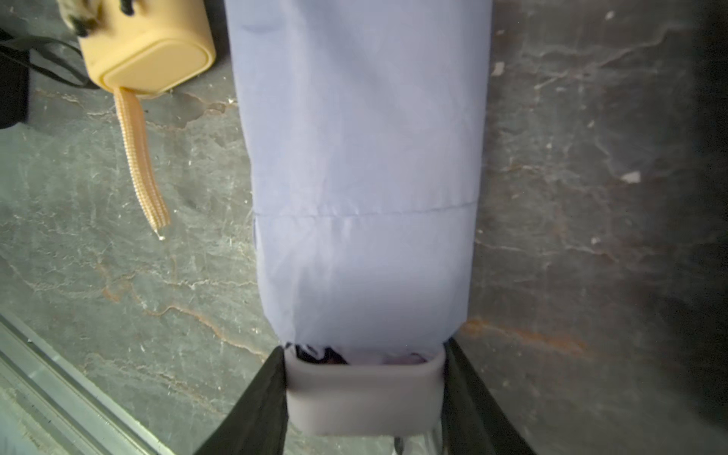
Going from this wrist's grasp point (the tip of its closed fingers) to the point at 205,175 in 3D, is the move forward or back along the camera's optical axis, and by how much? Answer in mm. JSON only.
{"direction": "forward", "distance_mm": 33}

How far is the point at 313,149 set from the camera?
6.9cm

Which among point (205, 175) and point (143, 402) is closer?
point (205, 175)

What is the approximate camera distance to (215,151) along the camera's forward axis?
125mm

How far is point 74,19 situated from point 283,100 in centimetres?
8.7

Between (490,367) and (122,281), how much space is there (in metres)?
0.201

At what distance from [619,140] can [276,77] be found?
0.353ft

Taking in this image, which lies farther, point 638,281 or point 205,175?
point 205,175

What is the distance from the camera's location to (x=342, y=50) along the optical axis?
0.215 ft

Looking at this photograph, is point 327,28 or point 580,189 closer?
point 327,28

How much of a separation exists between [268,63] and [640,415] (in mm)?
159

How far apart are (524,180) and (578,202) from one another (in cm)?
1.8

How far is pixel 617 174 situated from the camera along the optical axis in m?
0.082

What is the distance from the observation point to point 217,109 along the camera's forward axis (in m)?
0.122

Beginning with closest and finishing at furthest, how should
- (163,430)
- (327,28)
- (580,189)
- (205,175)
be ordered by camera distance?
(327,28), (580,189), (205,175), (163,430)

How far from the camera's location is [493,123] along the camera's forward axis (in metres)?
0.091

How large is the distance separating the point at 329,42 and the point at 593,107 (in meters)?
0.086

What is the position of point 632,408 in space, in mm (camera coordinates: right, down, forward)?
(94, 60, 87)

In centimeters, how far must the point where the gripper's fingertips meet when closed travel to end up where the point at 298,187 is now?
6.6

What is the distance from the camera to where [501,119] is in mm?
90

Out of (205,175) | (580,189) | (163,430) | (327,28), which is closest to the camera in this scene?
(327,28)

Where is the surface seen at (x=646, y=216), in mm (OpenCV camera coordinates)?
(92, -1, 81)

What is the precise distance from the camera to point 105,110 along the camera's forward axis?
0.144m

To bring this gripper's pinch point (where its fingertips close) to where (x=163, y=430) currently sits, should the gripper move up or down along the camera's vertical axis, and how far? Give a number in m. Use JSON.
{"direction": "down", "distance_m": 0.069}

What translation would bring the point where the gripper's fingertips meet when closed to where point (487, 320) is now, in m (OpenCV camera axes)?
(0.049, -0.015, 0.002)

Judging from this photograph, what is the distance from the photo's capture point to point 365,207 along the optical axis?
71 millimetres

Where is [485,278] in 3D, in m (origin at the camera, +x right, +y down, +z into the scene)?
(0.048, 0.020, 0.096)
